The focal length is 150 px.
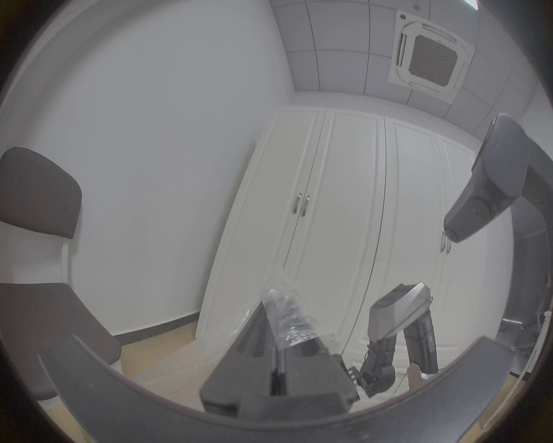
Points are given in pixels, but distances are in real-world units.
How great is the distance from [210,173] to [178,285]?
2.491 feet

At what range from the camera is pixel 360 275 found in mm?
590

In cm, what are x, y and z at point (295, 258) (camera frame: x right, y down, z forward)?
(8.9, 17.3, 69.2)

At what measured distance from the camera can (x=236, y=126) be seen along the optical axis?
0.960 m

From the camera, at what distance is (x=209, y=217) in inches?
38.48

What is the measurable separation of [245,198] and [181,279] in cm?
67.0

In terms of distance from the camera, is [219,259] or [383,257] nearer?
[383,257]

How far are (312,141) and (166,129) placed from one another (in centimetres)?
78.8

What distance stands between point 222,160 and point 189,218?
0.448 metres

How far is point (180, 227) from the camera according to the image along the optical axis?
2.533 feet

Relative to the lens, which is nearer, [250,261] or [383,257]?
[383,257]

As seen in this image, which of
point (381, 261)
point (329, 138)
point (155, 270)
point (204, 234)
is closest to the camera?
point (381, 261)

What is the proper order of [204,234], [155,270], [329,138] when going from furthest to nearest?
1. [204,234]
2. [329,138]
3. [155,270]

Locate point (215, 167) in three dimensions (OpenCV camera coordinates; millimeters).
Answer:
(-402, -357, 909)

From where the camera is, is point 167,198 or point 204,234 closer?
point 167,198

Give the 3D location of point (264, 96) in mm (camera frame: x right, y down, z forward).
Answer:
(-112, -1178, 1135)

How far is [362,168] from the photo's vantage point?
691 mm

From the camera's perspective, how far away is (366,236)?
2.035ft

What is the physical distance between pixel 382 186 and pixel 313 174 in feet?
1.198

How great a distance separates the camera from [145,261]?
590mm

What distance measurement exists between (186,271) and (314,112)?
1.368 meters

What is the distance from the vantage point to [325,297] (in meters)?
0.612

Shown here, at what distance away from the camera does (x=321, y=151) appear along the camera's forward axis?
0.778m
